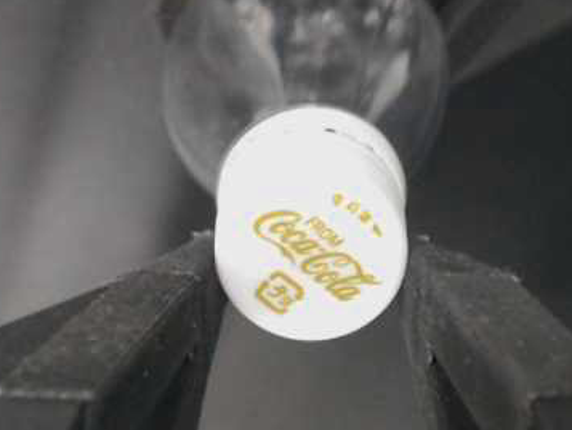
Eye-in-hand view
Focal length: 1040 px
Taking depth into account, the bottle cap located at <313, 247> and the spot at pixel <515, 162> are 219 millimetres apart.
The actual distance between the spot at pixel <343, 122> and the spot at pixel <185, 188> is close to 204 millimetres.
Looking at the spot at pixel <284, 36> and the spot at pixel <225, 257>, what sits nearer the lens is the spot at pixel <225, 257>.
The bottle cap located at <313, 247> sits 176 millimetres from the camera.
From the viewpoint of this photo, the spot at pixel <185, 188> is 384 millimetres away.
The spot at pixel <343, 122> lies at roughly 185 millimetres from the camera.
